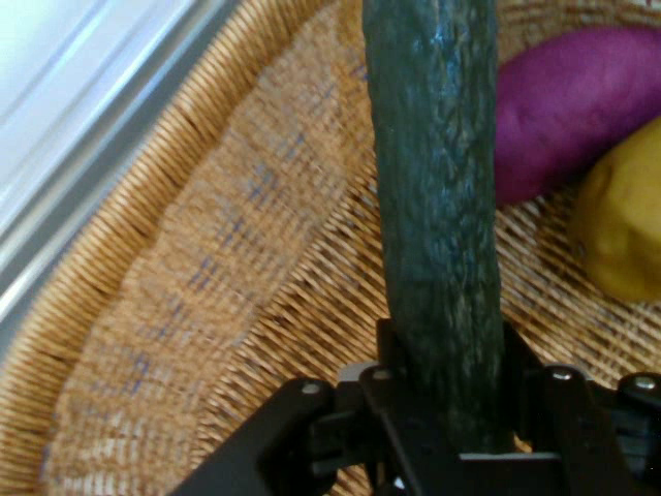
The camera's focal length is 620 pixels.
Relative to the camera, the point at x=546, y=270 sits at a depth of 9.6 inches.
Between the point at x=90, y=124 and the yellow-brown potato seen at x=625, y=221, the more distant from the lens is the point at x=90, y=124.
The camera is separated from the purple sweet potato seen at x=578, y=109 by 8.4 inches.
